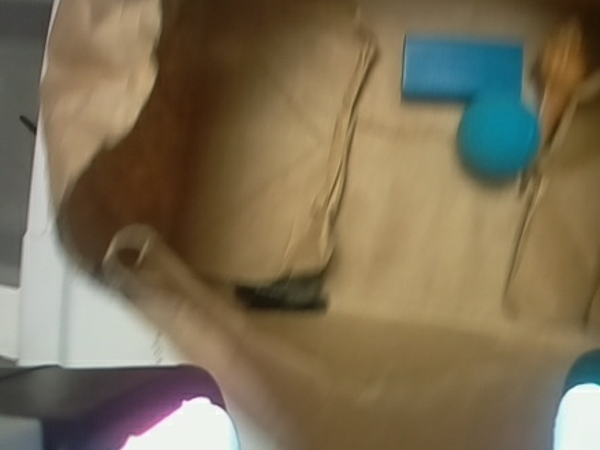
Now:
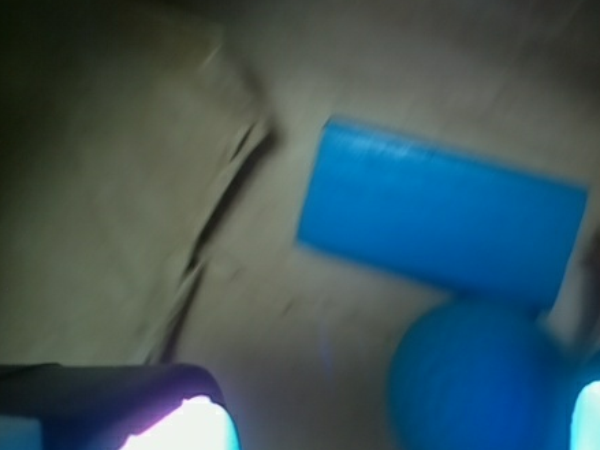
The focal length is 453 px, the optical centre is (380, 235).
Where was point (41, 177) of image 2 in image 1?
[261, 96]
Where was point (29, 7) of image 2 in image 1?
[237, 12]
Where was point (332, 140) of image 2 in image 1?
[408, 48]
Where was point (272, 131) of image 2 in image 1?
[376, 51]
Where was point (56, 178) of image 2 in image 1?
[270, 94]
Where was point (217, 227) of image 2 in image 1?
[358, 101]
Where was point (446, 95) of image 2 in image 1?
[452, 17]
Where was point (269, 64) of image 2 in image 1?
[369, 19]
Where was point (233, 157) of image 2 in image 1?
[361, 64]
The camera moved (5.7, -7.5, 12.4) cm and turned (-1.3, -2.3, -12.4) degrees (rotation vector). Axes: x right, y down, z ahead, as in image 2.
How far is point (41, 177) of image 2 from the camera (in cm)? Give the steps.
In image 1: (261, 96)
Lens distortion: too large to triangulate
Depth ≈ 11.8 cm
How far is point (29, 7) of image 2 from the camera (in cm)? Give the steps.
In image 1: (237, 12)
Lens distortion: too large to triangulate
Depth ≈ 11.3 cm
